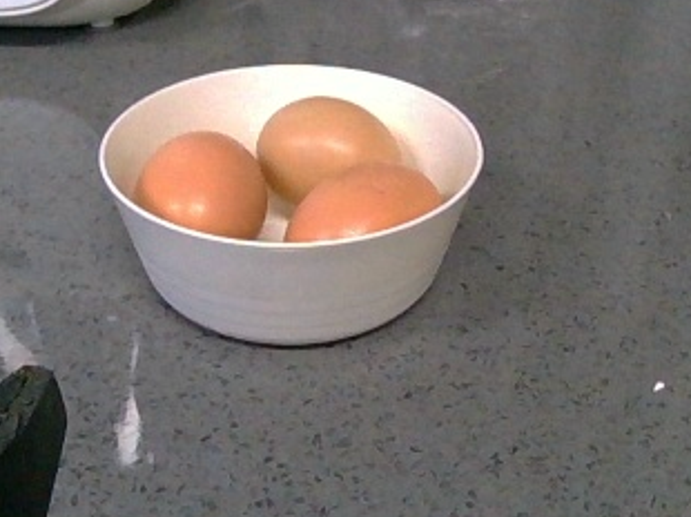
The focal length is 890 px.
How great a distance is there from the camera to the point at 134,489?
0.22m

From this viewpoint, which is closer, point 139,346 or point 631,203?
point 139,346

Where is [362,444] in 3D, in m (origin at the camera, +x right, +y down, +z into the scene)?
(0.004, 0.048, 0.237)

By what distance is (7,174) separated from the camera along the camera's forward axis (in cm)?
34.9

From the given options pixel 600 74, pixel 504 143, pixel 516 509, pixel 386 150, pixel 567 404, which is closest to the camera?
pixel 516 509

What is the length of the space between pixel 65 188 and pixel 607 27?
321mm

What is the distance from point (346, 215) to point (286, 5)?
0.996 ft

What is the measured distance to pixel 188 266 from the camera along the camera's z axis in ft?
0.81

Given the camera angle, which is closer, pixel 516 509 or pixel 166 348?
pixel 516 509

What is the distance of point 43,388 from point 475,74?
37.5 centimetres

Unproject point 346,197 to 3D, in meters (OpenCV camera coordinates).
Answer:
(0.000, -0.018, 0.254)

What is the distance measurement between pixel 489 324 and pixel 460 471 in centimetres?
6.2

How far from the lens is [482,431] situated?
24.1 cm

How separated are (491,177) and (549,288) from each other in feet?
0.25

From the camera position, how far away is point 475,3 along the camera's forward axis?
1.732 feet

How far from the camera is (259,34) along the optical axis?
47.9cm

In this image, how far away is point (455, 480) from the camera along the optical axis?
227 mm

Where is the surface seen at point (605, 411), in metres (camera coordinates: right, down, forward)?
(0.071, 0.042, 0.248)

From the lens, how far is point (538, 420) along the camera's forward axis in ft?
0.80

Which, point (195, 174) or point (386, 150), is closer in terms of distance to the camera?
point (195, 174)

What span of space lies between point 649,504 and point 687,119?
0.766 feet

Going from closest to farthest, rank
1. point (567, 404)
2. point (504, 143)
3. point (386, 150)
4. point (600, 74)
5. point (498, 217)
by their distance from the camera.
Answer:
point (567, 404)
point (386, 150)
point (498, 217)
point (504, 143)
point (600, 74)

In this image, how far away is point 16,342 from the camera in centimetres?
26.6
